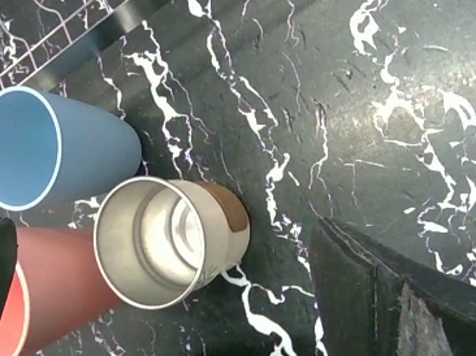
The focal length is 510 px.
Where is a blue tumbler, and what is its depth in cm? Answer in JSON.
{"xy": [47, 148], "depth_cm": 37.2}
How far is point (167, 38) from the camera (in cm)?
38.8
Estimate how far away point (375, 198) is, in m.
0.316
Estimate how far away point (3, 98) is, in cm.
32.9
